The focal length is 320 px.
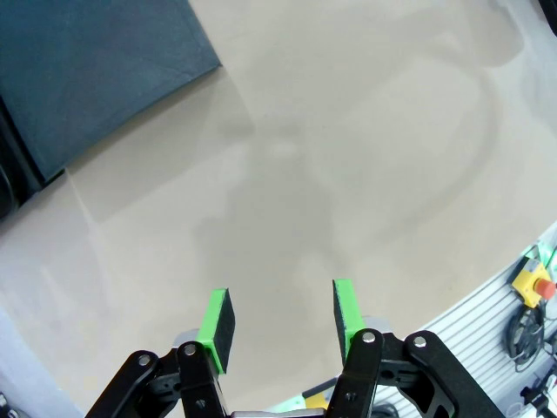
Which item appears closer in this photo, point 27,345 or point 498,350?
point 27,345

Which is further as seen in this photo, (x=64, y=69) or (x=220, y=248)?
(x=220, y=248)

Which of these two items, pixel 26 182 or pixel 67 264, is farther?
pixel 67 264

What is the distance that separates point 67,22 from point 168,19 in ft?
0.35

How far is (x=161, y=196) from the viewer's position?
333 millimetres

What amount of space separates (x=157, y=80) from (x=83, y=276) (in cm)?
25.7

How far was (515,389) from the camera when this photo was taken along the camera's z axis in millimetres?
612

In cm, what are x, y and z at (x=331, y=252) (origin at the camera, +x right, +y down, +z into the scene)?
(6.0, 4.5, 35.7)

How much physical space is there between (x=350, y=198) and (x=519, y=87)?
1.046 feet

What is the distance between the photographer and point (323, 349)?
0.38 metres

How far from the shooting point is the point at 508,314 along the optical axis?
55.5cm

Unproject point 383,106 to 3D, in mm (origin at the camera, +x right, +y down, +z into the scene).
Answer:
(119, -122, 334)

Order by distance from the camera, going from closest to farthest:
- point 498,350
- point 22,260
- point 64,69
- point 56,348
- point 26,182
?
point 64,69 < point 26,182 < point 22,260 < point 56,348 < point 498,350

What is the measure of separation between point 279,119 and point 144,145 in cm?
15.2

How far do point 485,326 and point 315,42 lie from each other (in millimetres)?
646

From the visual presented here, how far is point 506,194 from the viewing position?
362 mm

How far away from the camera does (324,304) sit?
36.7 centimetres

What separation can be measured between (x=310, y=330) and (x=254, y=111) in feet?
0.87

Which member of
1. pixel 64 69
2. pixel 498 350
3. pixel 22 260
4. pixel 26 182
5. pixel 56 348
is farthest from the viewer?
pixel 498 350

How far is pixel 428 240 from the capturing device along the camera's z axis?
363mm

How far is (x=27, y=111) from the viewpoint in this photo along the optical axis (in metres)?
0.23

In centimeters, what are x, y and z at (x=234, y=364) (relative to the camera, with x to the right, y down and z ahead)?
(-5.7, 19.4, 37.3)

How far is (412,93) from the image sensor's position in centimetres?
33.3
